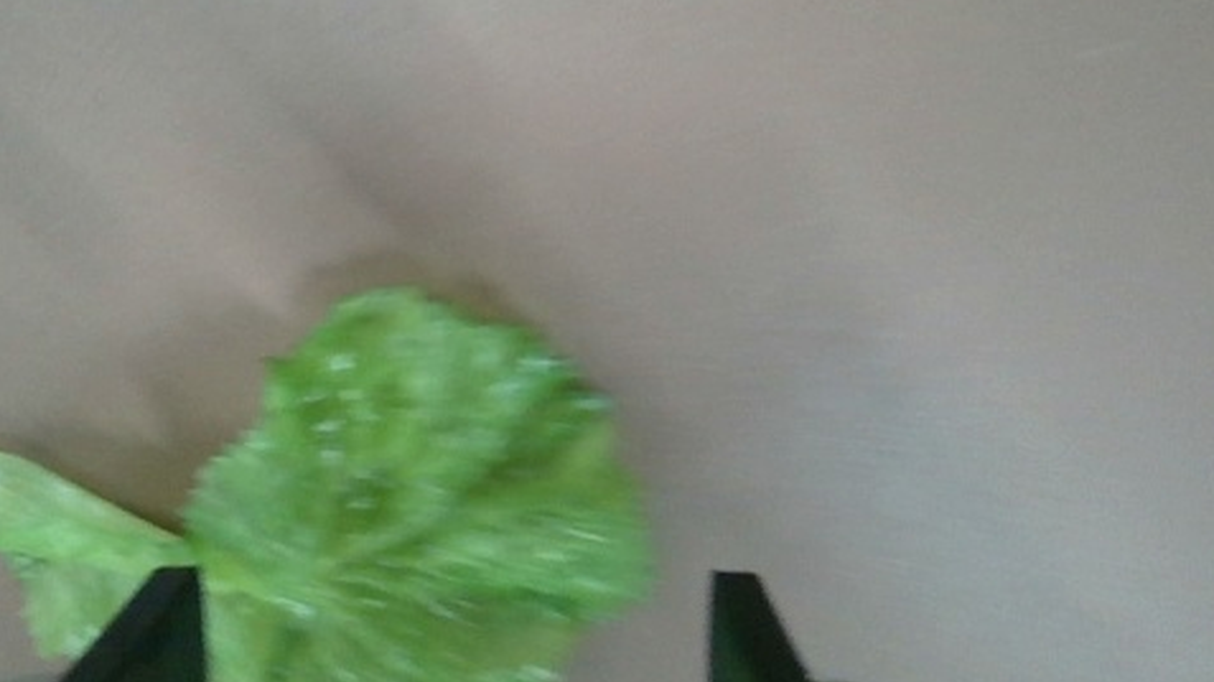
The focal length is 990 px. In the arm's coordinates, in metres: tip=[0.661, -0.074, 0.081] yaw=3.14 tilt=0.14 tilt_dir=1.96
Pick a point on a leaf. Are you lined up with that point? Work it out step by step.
Leaf: pixel (385, 535)
Spot straight below the gripper: (457, 458)
Offset right in the picture ≈ -0.019 m
Offset up in the picture ≈ -0.021 m
Picture right, in the arm's axes = (cos(yaw), sin(yaw)) = (cos(3.14), sin(3.14)) = (-1.000, 0.002)
Picture up, in the arm's axes = (-sin(yaw), cos(yaw)) = (-0.002, -1.000)
Move = offset right * picture right + offset up * picture up = -0.019 * (-1.000, 0.002) + (-0.021) * (-0.002, -1.000) = (0.019, 0.021) m
Target = tip + move = (0.661, -0.074) + (0.019, 0.021) = (0.680, -0.053) m
Length of the move = sqrt(0.019^2 + 0.021^2) = 0.028 m
Lined up (within 0.02 m)? 0.028 >= 0.02, so no
